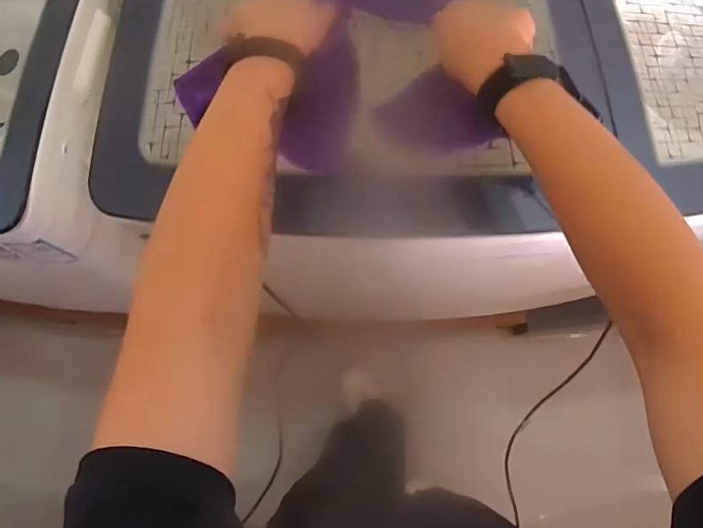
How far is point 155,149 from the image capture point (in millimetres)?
475

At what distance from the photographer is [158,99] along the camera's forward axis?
0.483 metres

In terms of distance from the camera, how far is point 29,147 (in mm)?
483

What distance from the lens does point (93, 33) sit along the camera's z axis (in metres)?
0.559

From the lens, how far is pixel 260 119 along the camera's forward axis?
1.087ft

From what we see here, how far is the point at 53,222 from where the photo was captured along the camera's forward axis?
1.825 feet

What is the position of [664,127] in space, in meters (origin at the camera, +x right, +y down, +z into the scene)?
(0.318, -0.127, 0.464)

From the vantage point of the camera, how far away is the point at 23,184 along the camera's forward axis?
475 millimetres

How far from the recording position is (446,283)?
125.1 centimetres

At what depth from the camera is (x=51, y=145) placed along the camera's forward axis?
0.517 meters

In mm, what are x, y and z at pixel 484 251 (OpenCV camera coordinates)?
(302, -23, 1204)

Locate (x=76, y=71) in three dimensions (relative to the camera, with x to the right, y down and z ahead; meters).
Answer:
(-0.331, -0.212, 0.545)
